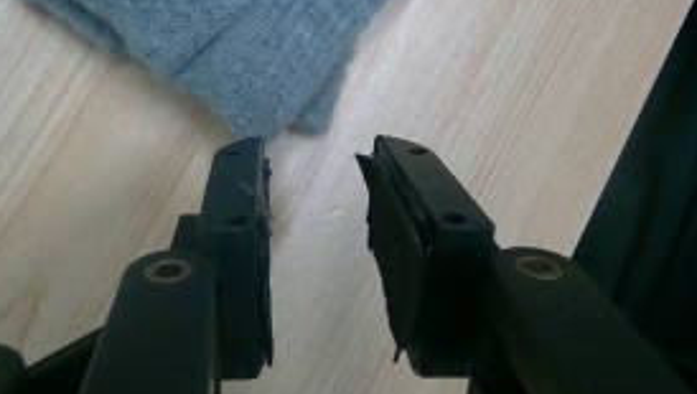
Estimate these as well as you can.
**The spot at column 375, row 283: less than 6 cm from camera? True or false?**
false

**How far back from the lens is the spot at column 632, row 242? Roughly is fine. Reply in plain English.**
The spot at column 632, row 242 sits about 20 cm away.

**Now find how far the spot at column 632, row 242 is from the spot at column 49, row 237. Roughly is fine. Reply in plain English.**
Roughly 18 cm.

**Please tell me the depth of the spot at column 482, row 293 as seen from the camera. Roughly is fine. Reply in plain English.**
The spot at column 482, row 293 sits about 8 cm away.

**What is the distance between the camera and the spot at column 49, row 237? Roughly is fine. Reply in plain English.**
11 cm, roughly.

**How far does the spot at column 329, row 97 lie from the point of view of this shot? Roughly is fine. Reply in plain English.**
It's 13 cm away.

**From where this photo was taken, how far away is the spot at column 181, row 349? Roughly is fine. Reply in plain English.**
Its depth is about 6 cm.

**How much distance separates the camera from the spot at column 443, row 189? Roughly is fine. Reply in plain English.**
Around 9 cm.

